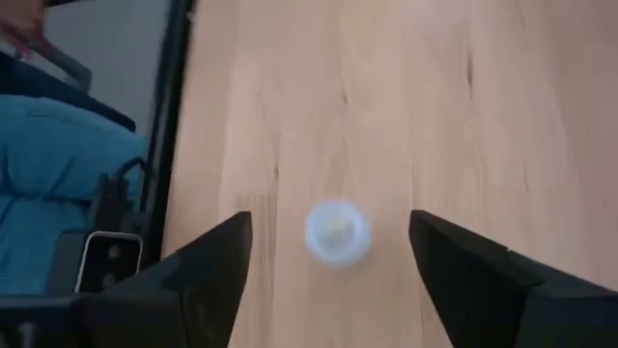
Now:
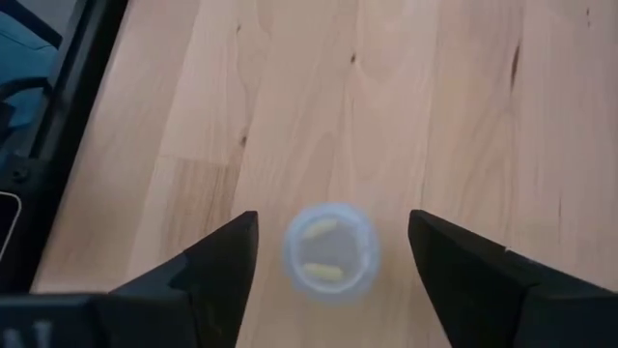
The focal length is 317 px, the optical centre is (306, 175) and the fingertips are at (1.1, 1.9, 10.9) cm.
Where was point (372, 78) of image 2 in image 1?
[361, 109]
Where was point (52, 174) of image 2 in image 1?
[155, 221]
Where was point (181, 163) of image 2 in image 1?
[236, 198]
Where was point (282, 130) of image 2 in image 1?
[302, 159]
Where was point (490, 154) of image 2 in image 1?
[462, 149]
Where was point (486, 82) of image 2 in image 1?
[449, 93]
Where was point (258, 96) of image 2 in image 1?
[281, 138]
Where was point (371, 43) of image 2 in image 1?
[355, 83]
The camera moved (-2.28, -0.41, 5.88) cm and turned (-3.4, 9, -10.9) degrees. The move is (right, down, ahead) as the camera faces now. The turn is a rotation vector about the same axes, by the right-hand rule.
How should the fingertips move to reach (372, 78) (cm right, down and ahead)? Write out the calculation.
Match in image 1: (361, 109)
Lens distortion: small
Without the rotation = (361, 109) rotated by (3.4, -9, 10.9) degrees = (324, 97)
Shift in x = 324 - 372 = -48 px
Pixels from centre = 324 - 306 = 18 px
Depth = (focal length * move right - pixels from centre * move ahead) / shift = (317 * (-2.28) - 18 * 5.88) / (-48) = (-722.76 - 105.84) / (-48) = -828.6 / (-48) = 17.3 cm
Right of the camera = (x - centre x) * depth / focal length = (372 - 306) * 17.3 / 317 = 3.6 cm
Down from the camera = (y - centre y) * depth / focal length = (78 - 175) * 17.3 / 317 = -5.3 cm
Offset = (right, down, depth) - fingertips = (3.6, -5.3, 17.3) - (1.1, 1.9, 10.9) = (2.5, -7.2, 6.4) cm
Between the fingers? no
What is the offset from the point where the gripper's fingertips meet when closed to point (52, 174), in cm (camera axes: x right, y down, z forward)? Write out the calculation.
Match in image 1: (155, 221)
Lens distortion: small
Without the rotation = (155, 221) rotated by (3.4, -9, 10.9) degrees = (85, 169)
Shift in x = 85 - 52 = 33 px
Pixels from centre = 85 - 306 = -221 px
Depth = (focal length * move right - pixels from centre * move ahead) / shift = (317 * (-2.28) - (-221) * 5.88) / 33 = (-722.76 - (-1299.48)) / 33 = 576.72 / 33 = 17.5 cm
Right of the camera: about -14.2 cm
Down from the camera: about -0.1 cm
Offset = (right, down, depth) - fingertips = (-14.2, -0.1, 17.5) - (1.1, 1.9, 10.9) = (-15.3, -2.0, 6.6) cm
Between the fingers? no
